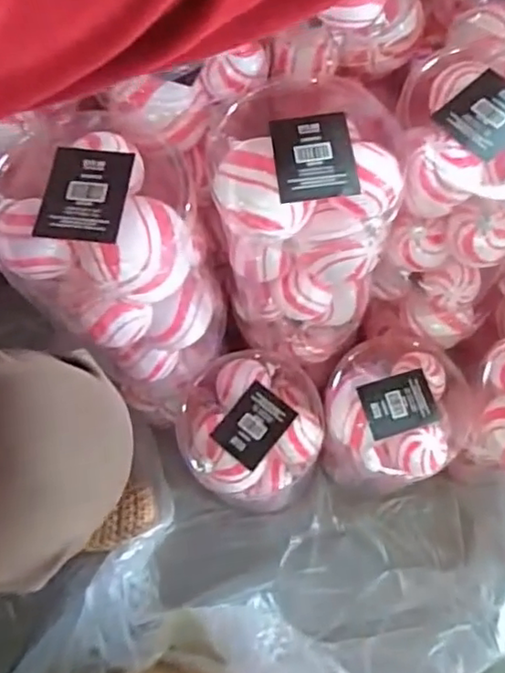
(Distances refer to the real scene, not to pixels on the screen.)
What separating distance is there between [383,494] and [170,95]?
490 millimetres

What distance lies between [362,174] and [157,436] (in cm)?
48.1

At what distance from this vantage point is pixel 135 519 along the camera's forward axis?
0.69 metres

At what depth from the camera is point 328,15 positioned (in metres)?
0.38

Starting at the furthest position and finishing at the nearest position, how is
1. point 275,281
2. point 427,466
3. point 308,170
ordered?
point 427,466 > point 275,281 > point 308,170

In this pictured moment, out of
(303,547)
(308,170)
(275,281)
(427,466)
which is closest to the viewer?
(308,170)

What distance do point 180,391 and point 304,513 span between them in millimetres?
235

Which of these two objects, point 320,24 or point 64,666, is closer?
point 320,24

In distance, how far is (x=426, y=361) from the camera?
0.56m

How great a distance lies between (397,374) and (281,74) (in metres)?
0.28

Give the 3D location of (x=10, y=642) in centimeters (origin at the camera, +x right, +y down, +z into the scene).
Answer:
(-25.0, 31.7, 69.2)

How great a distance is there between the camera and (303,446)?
53.8 cm

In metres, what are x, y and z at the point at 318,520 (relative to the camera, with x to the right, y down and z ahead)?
(0.074, 0.201, 0.690)

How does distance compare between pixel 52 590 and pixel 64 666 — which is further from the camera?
pixel 52 590

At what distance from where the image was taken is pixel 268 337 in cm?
58.2

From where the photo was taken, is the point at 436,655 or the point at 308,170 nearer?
the point at 308,170

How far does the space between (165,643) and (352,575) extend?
0.659 feet

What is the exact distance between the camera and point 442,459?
20.89 inches

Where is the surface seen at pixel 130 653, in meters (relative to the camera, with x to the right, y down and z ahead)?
(-0.117, 0.306, 0.635)

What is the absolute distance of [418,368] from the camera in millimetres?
546

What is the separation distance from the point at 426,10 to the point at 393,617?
0.58m

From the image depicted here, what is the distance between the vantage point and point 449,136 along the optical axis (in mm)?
377

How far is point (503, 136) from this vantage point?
373mm
